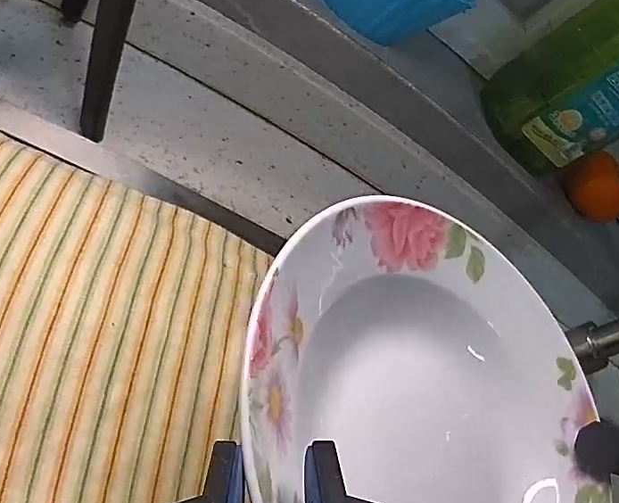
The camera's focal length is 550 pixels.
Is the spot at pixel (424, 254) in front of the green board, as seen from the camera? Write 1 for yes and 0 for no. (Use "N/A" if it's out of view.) N/A
Compute the depth of the yellow striped cloth at (20, 366) in camera coordinates. In inches, please. Digits only. (Use "N/A" if it's out of view.) 6.9
How far off is the spot at pixel (14, 393) from whoever took this picture? In inches, please. Digits only. 6.6
What's the camera depth reading for the green soap bottle? In inches, please. Digits only. (Use "N/A" if it's out of view.) 13.9
From the camera, how far is the spot at pixel (70, 193)? In inches, please. Digits only. 8.9
